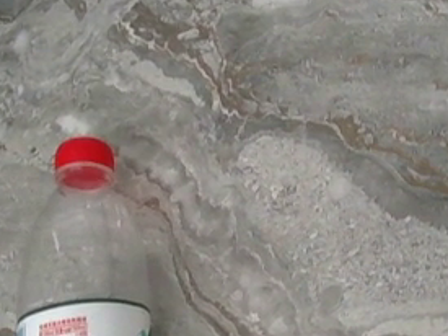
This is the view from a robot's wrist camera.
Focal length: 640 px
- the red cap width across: 3.2 centimetres
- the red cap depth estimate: 34.4 centimetres
